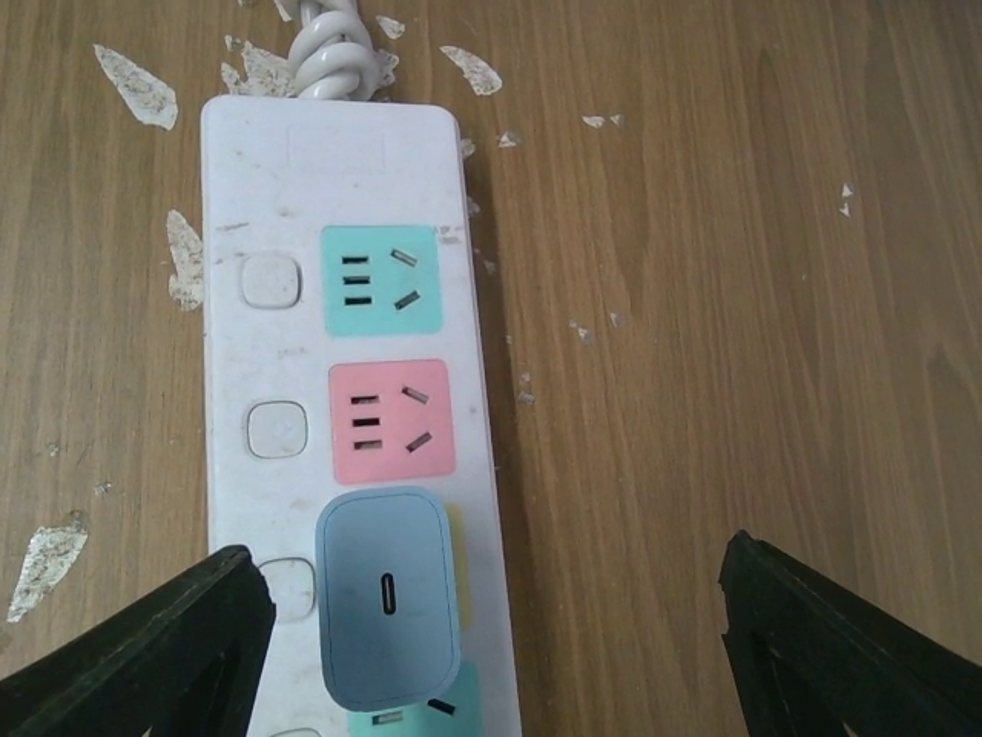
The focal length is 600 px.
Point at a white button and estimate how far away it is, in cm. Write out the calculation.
Location: (278, 423)
Edge pixels: (247, 430), (306, 430)
Apparent span = 306 − 247 = 59 px
Real span ≈ 1.5 cm
Depth = focal length × real span ÷ apparent span = 600 × 1.5 ÷ 59 = 15.3 cm
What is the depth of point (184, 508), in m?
0.179
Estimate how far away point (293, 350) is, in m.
0.166
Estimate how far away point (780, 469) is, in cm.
23.2
